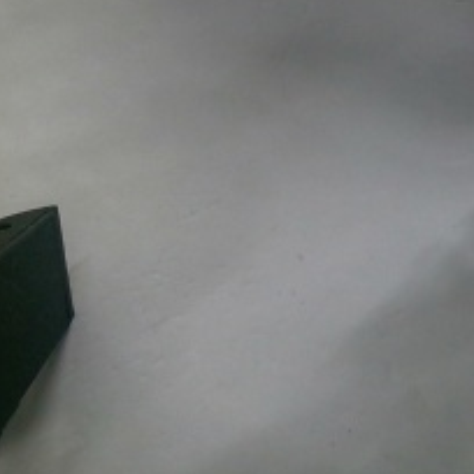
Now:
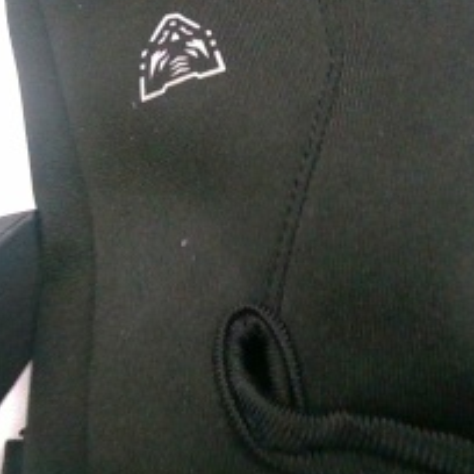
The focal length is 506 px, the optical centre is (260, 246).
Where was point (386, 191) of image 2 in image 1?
out of view
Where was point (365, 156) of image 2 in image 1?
out of view
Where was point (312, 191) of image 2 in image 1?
out of view
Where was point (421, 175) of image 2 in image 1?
out of view
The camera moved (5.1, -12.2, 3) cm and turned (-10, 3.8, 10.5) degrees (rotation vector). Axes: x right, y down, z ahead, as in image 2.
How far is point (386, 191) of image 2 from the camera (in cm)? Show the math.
Match in image 1: out of view, so can't triangulate
Depth ≈ 9.0 cm
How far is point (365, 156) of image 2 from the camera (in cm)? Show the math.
Match in image 1: out of view, so can't triangulate
Depth ≈ 9.2 cm
